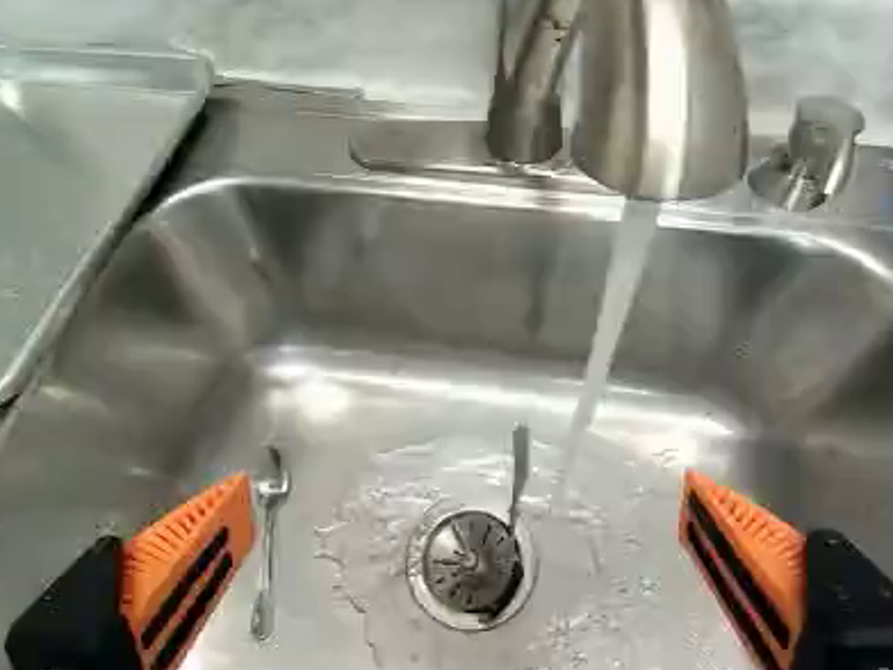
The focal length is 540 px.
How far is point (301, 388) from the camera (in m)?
0.538
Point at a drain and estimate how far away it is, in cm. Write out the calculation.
Position in the image: (470, 561)
Edge pixels: (408, 549), (529, 589)
Size in the image = √((529 − 408)² + (589 − 549)²) = 127 px
Physical size ≈ 11.1 cm
Distance from the camera = focal length × physical size / size in the image = 540 × 11.1 / 127 = 47.2 cm
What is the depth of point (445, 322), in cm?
49.6
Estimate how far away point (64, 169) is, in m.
0.410
